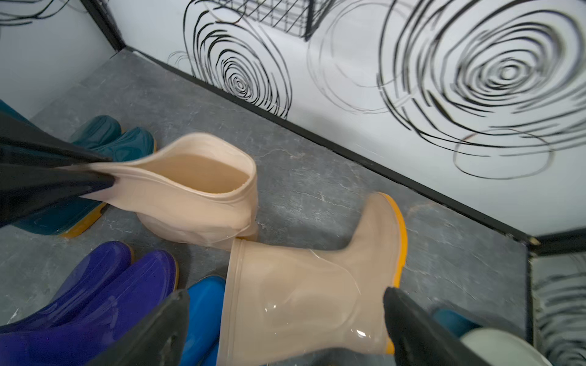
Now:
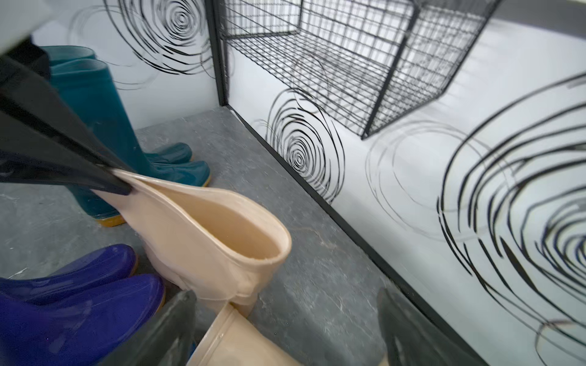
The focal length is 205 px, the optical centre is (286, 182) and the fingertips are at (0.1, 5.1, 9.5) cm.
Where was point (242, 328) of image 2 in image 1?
[254, 249]
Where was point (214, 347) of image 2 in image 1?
[239, 269]
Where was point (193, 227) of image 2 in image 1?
[178, 189]
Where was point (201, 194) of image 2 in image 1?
[169, 153]
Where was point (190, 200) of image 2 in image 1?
[163, 164]
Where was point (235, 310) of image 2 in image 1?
[243, 240]
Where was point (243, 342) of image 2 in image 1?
[259, 257]
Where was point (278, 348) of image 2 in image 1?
[287, 247]
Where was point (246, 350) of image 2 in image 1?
[264, 260]
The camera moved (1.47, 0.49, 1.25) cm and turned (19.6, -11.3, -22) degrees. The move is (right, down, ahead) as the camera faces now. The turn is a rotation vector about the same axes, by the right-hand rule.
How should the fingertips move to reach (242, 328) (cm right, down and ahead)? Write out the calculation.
In image 1: (254, 249)
Lens distortion: small, but non-square pixels can throw off triangulation
Depth ≈ 25.6 cm
Right of the camera ≈ -5.5 cm
Down from the camera ≈ 17.1 cm
Offset = (right, down, depth) − fingertips = (-5.5, 17.1, 25.6) − (0.1, 5.1, 9.5) = (-5.6, 12.0, 16.1) cm
Is that point where the fingertips would close? no
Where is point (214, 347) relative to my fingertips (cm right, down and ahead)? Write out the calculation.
In image 1: (239, 269)
Lens distortion: small, but non-square pixels can throw off triangulation
Depth ≈ 24.0 cm
Right of the camera ≈ -8.5 cm
Down from the camera ≈ 18.1 cm
Offset = (right, down, depth) − fingertips = (-8.5, 18.1, 24.0) − (0.1, 5.1, 9.5) = (-8.6, 13.0, 14.5) cm
Is that point where the fingertips would close? no
